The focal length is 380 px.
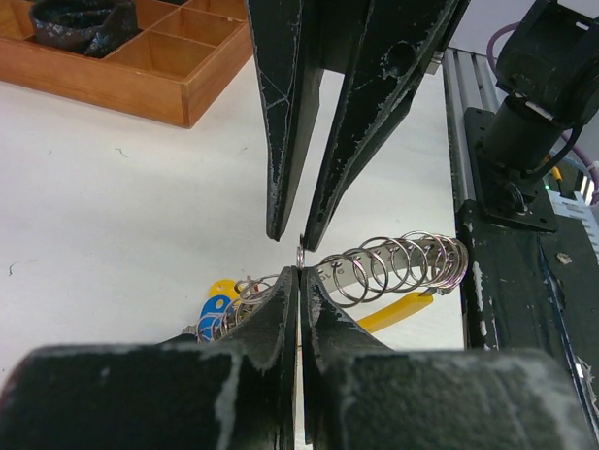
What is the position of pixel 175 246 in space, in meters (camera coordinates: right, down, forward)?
(-0.091, 0.016, 0.280)

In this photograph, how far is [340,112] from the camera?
0.12 m

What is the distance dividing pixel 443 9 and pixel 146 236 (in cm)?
25.1

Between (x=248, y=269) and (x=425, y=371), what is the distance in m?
0.25

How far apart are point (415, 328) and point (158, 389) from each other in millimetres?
251

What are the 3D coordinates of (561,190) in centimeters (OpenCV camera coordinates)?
(27.3, -3.5, 38.7)

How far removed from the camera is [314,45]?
0.396 feet

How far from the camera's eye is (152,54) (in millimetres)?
427

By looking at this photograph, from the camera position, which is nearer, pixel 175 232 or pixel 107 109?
pixel 175 232

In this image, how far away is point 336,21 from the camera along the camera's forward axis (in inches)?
5.05

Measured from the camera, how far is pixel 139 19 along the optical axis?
19.11 inches

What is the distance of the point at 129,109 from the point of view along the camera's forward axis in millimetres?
379

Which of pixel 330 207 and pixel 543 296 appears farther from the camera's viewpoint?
pixel 543 296

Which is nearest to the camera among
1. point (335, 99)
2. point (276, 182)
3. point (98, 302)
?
point (276, 182)

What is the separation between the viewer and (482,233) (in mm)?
326

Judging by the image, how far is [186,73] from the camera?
43.0 cm

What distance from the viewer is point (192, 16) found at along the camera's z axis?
0.47 metres

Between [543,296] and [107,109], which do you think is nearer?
[543,296]

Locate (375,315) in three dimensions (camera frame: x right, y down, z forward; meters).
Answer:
(0.049, 0.059, 0.246)

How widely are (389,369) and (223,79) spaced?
1.458ft

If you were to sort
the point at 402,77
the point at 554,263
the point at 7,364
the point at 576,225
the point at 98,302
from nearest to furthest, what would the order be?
the point at 402,77 → the point at 7,364 → the point at 98,302 → the point at 554,263 → the point at 576,225

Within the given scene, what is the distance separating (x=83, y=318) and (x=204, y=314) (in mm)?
75

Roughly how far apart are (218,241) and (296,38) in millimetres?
202
